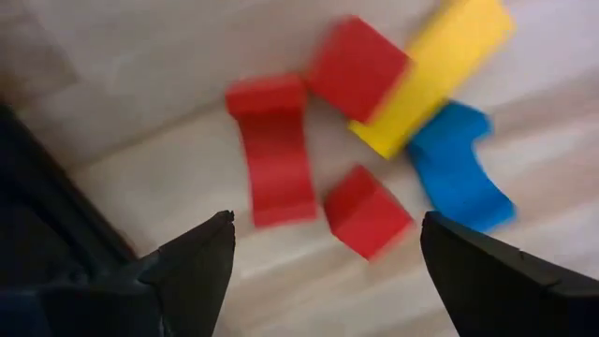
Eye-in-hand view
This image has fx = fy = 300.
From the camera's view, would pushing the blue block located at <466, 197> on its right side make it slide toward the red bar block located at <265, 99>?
Yes

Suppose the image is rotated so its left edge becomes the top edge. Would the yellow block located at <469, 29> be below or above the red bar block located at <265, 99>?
Below

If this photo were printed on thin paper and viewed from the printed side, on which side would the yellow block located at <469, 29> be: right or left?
Right

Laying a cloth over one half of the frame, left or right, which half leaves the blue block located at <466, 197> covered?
Right

